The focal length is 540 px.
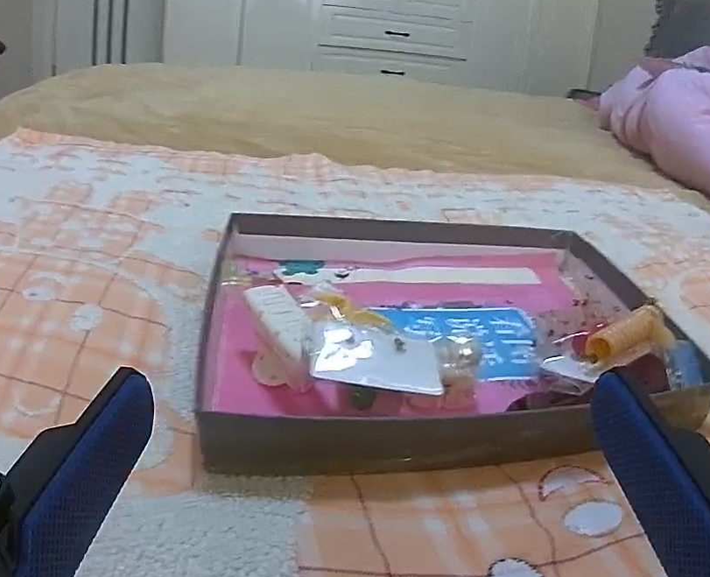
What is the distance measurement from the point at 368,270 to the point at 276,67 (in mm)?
2395

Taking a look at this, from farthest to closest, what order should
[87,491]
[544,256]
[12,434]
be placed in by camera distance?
1. [544,256]
2. [12,434]
3. [87,491]

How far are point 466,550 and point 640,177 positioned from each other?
880 mm

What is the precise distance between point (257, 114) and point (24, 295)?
685 millimetres

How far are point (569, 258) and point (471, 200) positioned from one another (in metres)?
0.165

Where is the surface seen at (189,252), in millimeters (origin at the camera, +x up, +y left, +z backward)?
(27, 133, -420)

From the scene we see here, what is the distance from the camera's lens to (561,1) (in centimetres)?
250.5

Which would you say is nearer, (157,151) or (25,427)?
(25,427)

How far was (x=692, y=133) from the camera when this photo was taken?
0.824 meters

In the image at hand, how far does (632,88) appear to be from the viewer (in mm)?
1152

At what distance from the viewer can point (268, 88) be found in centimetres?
122.0

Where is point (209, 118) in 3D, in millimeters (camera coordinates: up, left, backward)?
(283, 249, -860)

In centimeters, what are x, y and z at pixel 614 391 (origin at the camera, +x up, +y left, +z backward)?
(-2.2, -5.1, -9.8)

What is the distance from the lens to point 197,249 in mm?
429

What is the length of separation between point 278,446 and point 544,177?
0.654m

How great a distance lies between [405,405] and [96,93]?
41.01 inches

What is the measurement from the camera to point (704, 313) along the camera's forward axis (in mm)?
409

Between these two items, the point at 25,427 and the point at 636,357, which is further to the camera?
the point at 636,357

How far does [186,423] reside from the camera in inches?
10.36

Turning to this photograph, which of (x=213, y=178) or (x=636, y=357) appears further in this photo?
(x=213, y=178)

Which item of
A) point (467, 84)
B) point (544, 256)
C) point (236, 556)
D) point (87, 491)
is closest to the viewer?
point (87, 491)

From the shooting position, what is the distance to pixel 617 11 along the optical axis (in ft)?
7.884

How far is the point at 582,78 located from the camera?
8.973 feet
